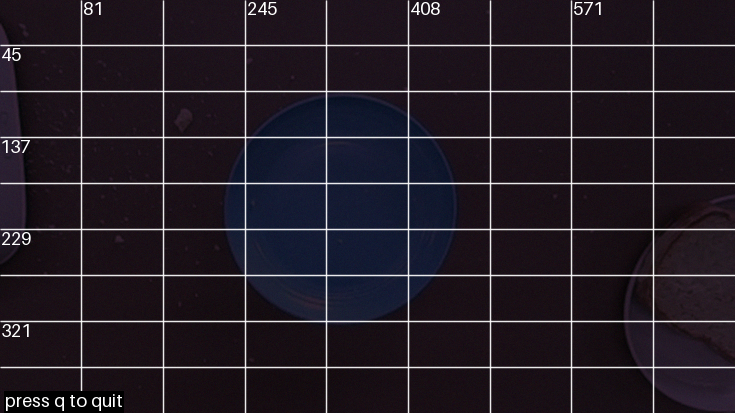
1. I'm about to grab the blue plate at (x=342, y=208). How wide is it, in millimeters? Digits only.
198
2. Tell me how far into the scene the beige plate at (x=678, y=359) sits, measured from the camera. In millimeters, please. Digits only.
590
